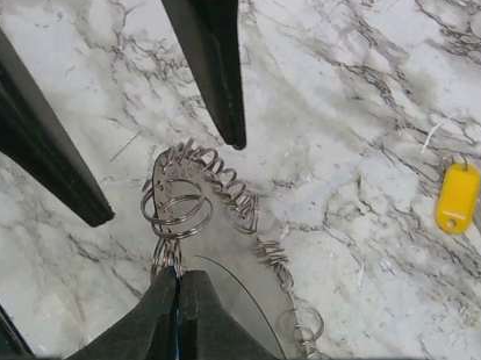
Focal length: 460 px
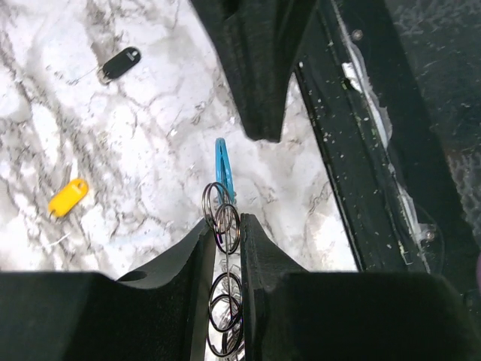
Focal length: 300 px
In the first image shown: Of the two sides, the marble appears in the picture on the right.
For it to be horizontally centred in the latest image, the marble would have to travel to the right.
